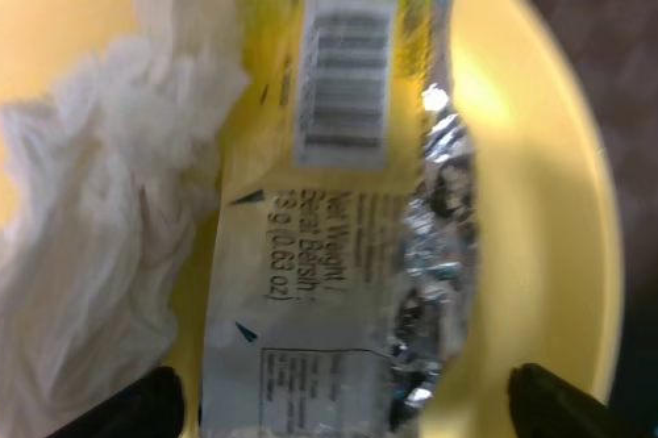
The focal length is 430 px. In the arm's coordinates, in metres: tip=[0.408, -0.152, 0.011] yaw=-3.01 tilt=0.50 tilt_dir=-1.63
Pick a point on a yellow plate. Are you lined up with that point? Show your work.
Yellow plate: pixel (0, 45)
Where the gripper would land: (340, 388)
Error right in the image: about -0.079 m
Error up in the image: about 0.077 m
Image right, in the arm's axes = (cos(yaw), sin(yaw)) = (cos(-3.01), sin(-3.01)) = (-0.991, -0.131)
Image up, in the arm's axes = (-sin(yaw), cos(yaw)) = (0.131, -0.991)
Move = error right * image right + error up * image up = -0.079 * (-0.991, -0.131) + 0.077 * (0.131, -0.991) = (0.088, -0.066) m
New position = tip + move = (0.408, -0.152) + (0.088, -0.066) = (0.496, -0.218) m
Distance to move = sqrt(0.088^2 + (-0.066)^2) = 0.110 m
Lined up (within 0.02 m)? 0.110 >= 0.02, so no
